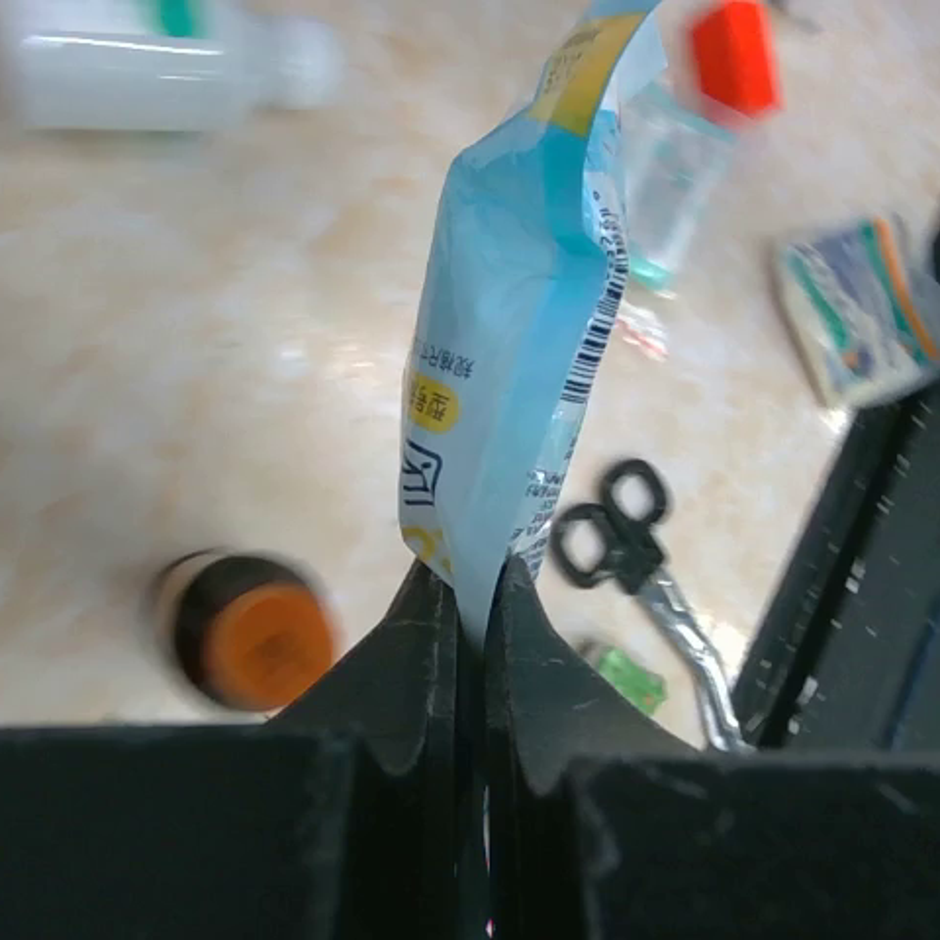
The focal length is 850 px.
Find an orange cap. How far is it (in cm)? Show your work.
Location: (731, 49)
Endpoints: (696, 67), (773, 53)
Apparent span = √((773 - 696)² + (67 - 53)²) = 78 px
True span ≈ 3.4 cm
Distance = focal length × true span / apparent span = 850 × 3.4 / 78 = 37.1 cm
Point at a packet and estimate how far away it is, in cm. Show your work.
Location: (523, 279)
Endpoints: (423, 293), (609, 332)
Apparent span = √((609 - 423)² + (332 - 293)²) = 190 px
True span ≈ 2.6 cm
Distance = focal length × true span / apparent span = 850 × 2.6 / 190 = 11.6 cm
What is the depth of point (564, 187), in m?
0.10
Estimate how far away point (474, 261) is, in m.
0.11
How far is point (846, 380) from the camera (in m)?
0.41
